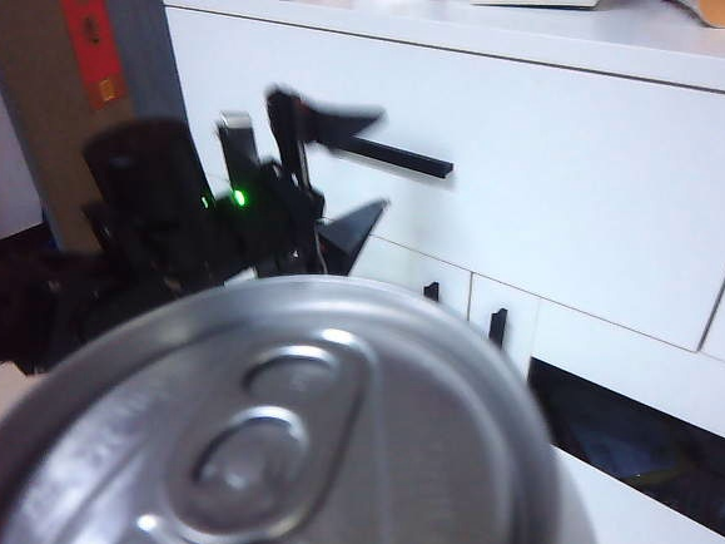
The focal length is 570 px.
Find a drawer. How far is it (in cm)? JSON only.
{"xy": [599, 193], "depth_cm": 43.1}
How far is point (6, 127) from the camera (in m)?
1.63
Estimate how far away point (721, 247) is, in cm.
39.6
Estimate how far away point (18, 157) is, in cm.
168.3
